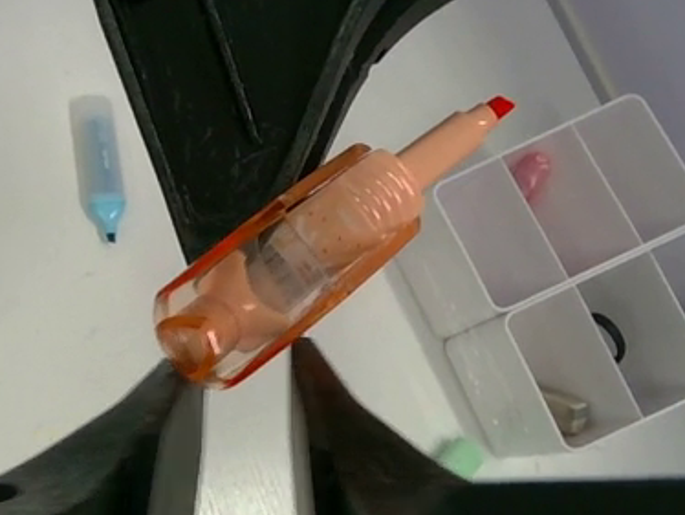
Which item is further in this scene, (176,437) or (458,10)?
(458,10)

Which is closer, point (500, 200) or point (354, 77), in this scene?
point (354, 77)

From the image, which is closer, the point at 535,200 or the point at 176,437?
the point at 176,437

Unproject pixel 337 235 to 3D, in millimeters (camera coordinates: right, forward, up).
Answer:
(-1, 155, 5)

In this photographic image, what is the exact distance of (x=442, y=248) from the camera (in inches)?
19.25

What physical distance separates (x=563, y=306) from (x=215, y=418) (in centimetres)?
23.4

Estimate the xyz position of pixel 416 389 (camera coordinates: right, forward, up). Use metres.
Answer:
(0.050, 0.503, -0.090)

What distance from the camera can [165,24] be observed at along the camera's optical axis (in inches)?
6.37

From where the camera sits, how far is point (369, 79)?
0.586 meters

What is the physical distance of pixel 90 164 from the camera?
44.6 centimetres

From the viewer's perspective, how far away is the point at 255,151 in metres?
0.165

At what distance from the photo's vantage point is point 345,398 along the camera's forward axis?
10.8cm

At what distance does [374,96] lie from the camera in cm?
58.2

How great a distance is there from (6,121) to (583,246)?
394mm

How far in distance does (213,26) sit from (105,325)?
0.984ft

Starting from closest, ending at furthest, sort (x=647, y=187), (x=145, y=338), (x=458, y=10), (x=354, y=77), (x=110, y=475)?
1. (x=110, y=475)
2. (x=354, y=77)
3. (x=145, y=338)
4. (x=647, y=187)
5. (x=458, y=10)

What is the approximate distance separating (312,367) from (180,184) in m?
0.062

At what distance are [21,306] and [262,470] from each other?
0.173 m

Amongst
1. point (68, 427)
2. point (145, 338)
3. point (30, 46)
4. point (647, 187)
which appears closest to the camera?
point (68, 427)

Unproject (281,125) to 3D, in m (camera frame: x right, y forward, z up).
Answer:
(-0.014, 0.166, 0.030)

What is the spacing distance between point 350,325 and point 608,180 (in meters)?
0.213

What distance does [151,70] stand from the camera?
0.162 meters

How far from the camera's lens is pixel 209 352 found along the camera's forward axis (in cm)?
13.0
